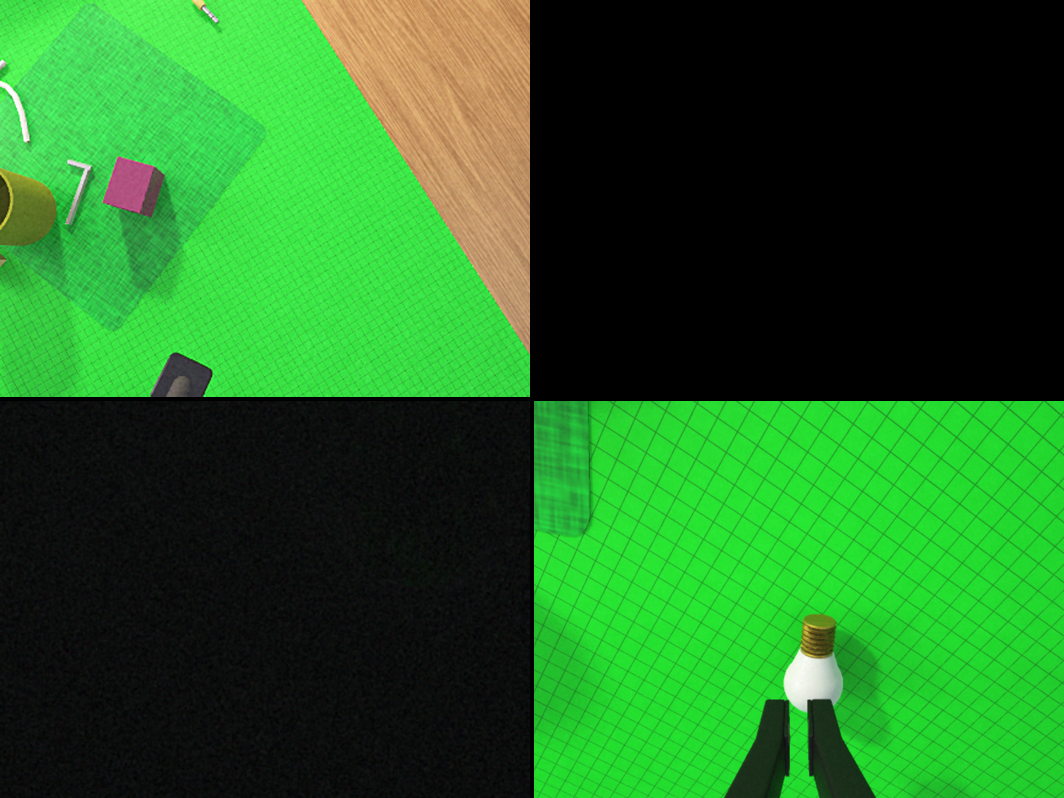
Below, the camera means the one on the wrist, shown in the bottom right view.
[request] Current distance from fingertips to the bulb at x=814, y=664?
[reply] Around 0.036 meters
